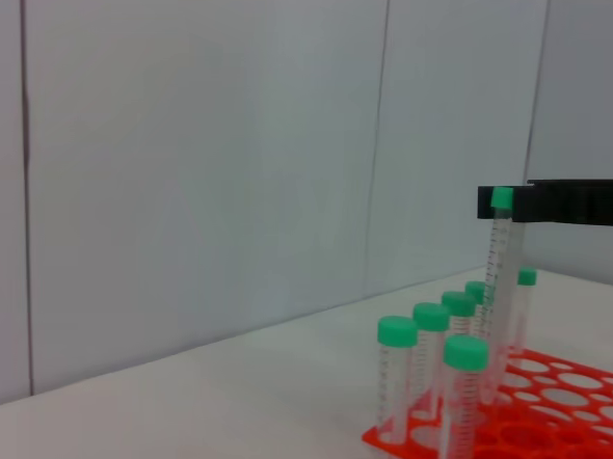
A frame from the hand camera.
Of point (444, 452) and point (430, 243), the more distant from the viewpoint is point (430, 243).
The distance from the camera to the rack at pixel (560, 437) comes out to 0.36 m.
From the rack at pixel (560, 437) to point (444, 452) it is 0.09 m.
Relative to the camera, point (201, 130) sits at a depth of 0.55 m.
